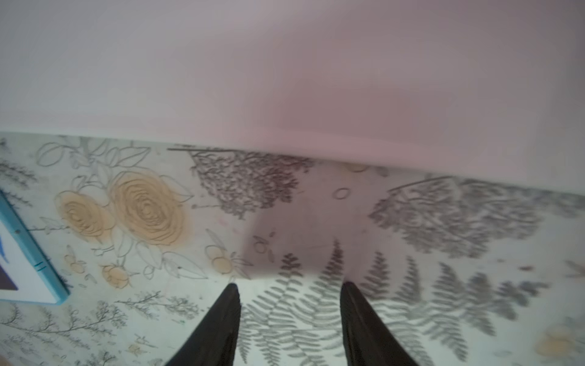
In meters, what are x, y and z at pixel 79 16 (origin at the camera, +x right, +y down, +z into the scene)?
(-0.082, -0.060, 0.080)

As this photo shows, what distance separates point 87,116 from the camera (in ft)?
0.307

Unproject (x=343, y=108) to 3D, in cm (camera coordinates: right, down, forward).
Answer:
(2.1, -2.6, 7.9)

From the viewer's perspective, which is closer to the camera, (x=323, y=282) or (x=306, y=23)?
(x=306, y=23)

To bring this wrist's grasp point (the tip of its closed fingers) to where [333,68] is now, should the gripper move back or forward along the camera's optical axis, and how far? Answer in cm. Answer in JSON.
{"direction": "back", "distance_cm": 2.0}

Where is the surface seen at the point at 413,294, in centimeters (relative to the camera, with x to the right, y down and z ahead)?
(6.2, 5.3, 10.2)

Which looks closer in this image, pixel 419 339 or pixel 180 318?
pixel 419 339

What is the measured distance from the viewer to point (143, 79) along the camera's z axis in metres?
0.084

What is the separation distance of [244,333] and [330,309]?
5.4 cm

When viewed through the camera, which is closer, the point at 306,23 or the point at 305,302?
the point at 306,23

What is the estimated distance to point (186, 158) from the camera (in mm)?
95

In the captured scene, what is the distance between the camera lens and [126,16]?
78mm

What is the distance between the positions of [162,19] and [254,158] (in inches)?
2.30

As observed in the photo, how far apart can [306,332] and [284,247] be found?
54mm

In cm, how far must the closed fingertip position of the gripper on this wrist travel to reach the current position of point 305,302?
2.1

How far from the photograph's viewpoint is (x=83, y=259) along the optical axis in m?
0.133

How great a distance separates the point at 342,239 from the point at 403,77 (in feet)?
0.220

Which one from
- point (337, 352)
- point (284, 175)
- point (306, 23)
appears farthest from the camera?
point (337, 352)

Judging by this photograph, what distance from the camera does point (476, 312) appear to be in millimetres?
101

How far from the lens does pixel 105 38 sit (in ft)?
0.265

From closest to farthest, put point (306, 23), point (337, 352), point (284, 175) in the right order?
point (306, 23)
point (284, 175)
point (337, 352)

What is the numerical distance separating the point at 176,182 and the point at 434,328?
14.9 centimetres

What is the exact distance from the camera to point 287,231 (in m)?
0.101

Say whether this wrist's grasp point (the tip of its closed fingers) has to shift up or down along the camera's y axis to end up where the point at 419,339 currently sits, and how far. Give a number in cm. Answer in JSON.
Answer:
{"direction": "down", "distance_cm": 2.9}

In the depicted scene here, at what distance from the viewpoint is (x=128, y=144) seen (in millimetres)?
98

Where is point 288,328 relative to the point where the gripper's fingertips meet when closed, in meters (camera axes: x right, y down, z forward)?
(-0.001, 0.029, 0.023)

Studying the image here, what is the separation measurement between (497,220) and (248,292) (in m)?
0.121
